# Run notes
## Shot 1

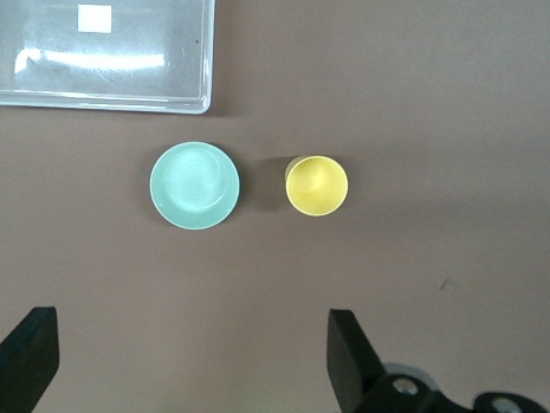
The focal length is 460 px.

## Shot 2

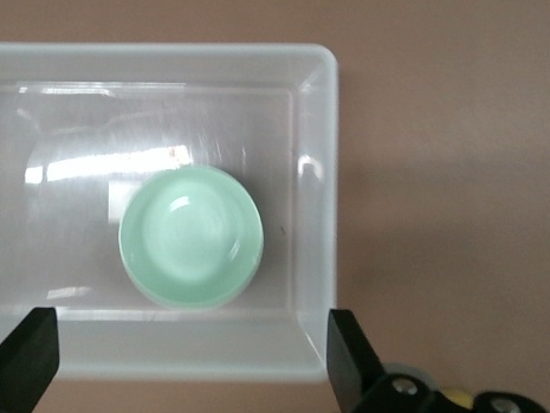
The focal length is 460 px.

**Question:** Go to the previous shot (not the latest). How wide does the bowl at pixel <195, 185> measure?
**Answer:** 12.7 cm.

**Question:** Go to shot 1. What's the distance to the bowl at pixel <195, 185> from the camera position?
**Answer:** 65.9 cm.

